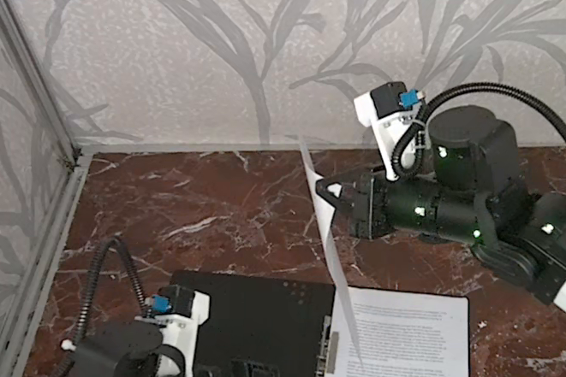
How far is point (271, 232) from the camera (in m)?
1.116
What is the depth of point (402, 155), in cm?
59.6
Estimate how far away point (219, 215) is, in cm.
113.9
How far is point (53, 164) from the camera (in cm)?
123.4
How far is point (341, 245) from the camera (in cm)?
109.9
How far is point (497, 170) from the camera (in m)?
0.505
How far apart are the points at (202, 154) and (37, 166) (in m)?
0.303
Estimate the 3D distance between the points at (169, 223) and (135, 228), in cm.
6.0
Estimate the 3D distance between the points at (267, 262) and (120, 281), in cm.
24.5
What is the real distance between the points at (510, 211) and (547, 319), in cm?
53.0
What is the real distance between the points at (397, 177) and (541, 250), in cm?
16.3
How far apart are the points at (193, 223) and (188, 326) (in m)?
0.504
